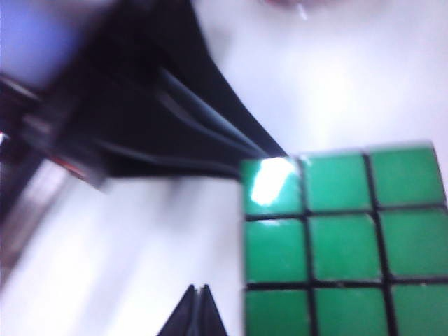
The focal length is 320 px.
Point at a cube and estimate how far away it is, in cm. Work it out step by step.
Location: (276, 259)
Endpoints: (274, 220), (276, 281)
Size in the image = √((276 − 274)² + (281 − 220)²) = 61 px
True size ≈ 1.7 cm
Distance from the camera = focal length × true size / size in the image = 320 × 1.7 / 61 = 8.9 cm
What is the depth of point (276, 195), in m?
0.099
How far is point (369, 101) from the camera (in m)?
0.162
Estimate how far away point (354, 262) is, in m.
0.087
